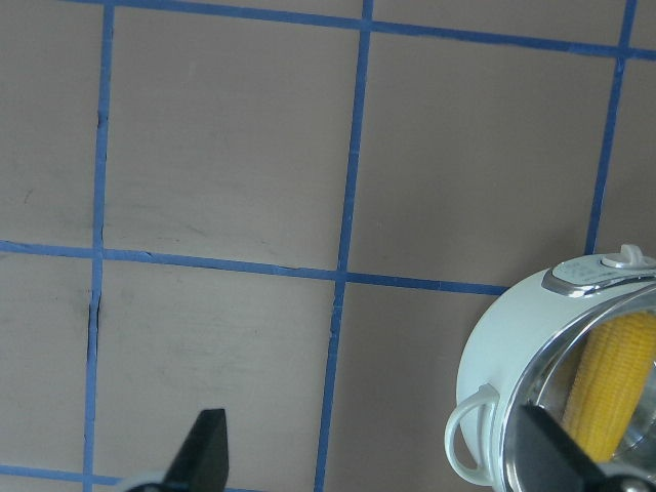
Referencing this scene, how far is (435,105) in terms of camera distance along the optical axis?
0.453 m

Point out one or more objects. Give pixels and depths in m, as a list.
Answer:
- pot (513, 339): 0.380 m

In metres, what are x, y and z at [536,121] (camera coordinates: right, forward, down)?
(0.196, 0.455, -0.119)

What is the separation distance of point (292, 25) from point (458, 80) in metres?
0.165

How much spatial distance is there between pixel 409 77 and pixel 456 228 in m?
0.151

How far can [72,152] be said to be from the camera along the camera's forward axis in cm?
45.7

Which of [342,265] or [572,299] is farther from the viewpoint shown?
[342,265]

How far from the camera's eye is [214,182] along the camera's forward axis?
1.512 ft

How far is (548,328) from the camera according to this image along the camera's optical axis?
35.3 cm

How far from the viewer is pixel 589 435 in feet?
1.306

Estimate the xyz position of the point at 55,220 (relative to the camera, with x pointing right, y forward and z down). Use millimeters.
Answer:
(-272, 465, -24)

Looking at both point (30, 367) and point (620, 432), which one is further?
point (30, 367)

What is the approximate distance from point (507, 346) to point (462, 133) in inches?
8.04

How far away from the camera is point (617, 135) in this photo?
0.456m

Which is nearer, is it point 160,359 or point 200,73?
point 200,73

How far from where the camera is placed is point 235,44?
0.447 meters

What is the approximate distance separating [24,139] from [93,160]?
7.0 centimetres

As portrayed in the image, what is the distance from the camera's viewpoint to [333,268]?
47.0 cm
